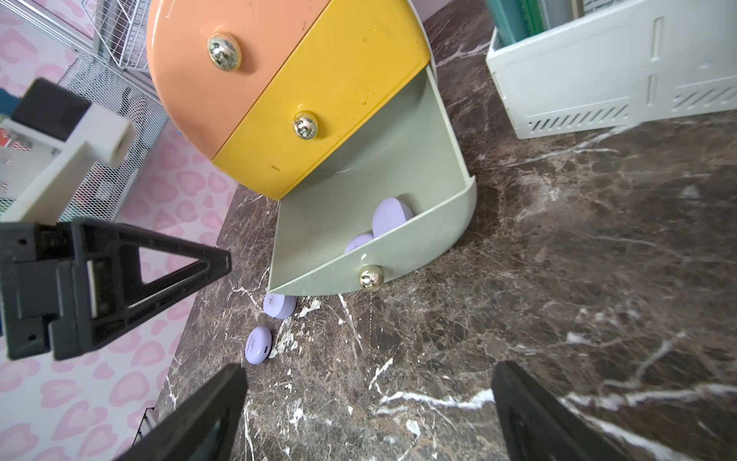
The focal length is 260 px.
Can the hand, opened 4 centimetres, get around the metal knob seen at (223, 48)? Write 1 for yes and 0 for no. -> 1
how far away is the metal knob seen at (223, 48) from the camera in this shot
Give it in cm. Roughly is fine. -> 18 centimetres.
